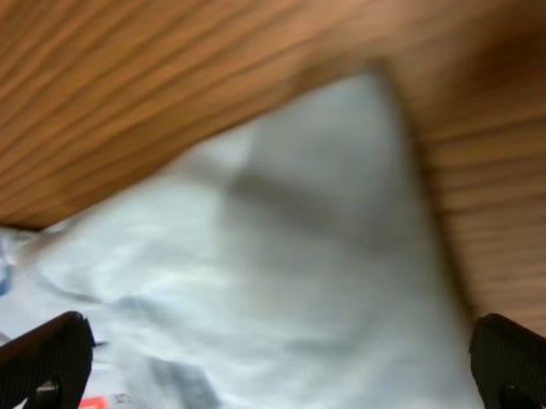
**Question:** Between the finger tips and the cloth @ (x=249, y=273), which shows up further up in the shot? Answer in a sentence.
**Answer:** In the shot, the cloth @ (x=249, y=273) appears further up.

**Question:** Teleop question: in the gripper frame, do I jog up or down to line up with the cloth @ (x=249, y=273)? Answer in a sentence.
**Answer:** To aim directly at the cloth @ (x=249, y=273), the end effector must shift, in its own frame, down.

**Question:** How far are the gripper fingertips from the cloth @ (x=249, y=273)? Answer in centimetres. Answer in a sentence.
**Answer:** The cloth @ (x=249, y=273) is located 7.2 centimetres from the end effector's fingertips.

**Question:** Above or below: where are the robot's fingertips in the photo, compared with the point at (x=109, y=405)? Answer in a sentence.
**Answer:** In the photo, the robot's fingertips are above the point at (x=109, y=405).

